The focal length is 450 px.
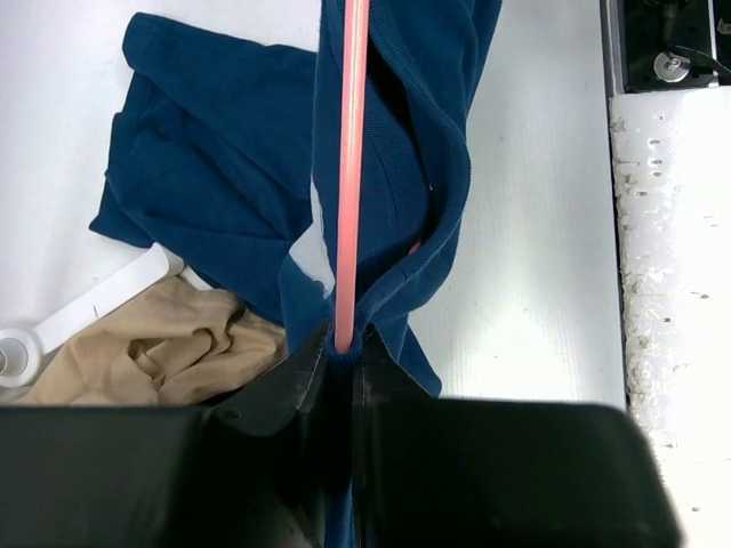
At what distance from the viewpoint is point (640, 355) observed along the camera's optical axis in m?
0.376

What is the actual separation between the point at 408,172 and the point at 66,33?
48.0cm

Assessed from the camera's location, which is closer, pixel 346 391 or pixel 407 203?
pixel 346 391

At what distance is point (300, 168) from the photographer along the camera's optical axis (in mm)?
400

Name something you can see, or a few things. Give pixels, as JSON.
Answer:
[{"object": "hanger", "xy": [351, 171]}]

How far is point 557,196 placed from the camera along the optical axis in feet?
1.279

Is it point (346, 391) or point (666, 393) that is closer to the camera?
point (346, 391)

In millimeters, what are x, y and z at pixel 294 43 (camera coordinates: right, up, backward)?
(-63, 224, -419)

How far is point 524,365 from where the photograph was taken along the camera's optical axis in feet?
1.269

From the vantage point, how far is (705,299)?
14.67 inches

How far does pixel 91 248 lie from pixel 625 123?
0.506 m

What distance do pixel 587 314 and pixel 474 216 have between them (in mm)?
129

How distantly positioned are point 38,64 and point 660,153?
23.52 inches

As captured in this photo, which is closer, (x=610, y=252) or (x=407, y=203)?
(x=407, y=203)

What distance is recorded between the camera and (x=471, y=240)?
396 millimetres

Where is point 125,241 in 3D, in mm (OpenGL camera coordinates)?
(-220, 37, -414)

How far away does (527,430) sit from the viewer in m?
0.032

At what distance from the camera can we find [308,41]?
0.418m
